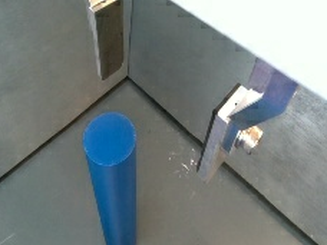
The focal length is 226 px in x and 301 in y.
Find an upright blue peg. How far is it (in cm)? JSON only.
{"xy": [114, 188], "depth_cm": 17.4}
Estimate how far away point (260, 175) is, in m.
0.311
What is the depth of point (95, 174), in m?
0.169
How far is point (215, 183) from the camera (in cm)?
33.0
